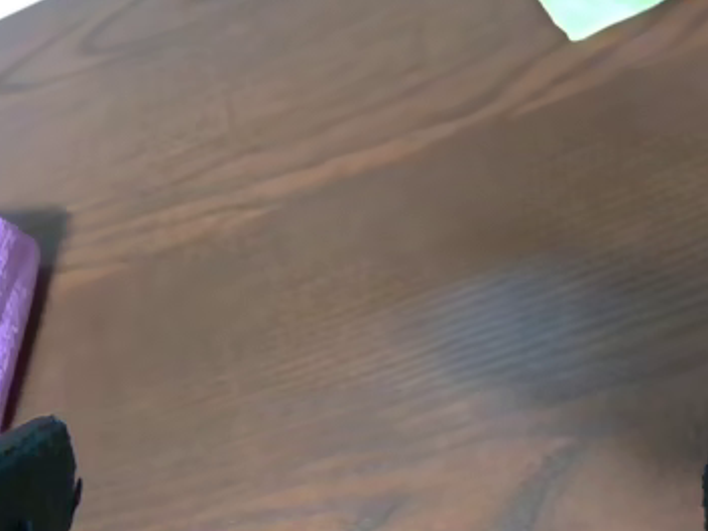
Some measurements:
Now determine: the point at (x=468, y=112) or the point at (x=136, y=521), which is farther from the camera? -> The point at (x=468, y=112).
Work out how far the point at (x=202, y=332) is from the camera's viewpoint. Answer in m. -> 0.373 metres.
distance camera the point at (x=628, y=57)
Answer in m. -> 0.362 metres.
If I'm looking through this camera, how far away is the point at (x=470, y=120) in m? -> 0.379 metres.
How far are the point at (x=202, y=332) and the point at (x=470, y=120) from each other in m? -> 0.196 metres.
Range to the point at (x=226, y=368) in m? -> 0.356 metres.
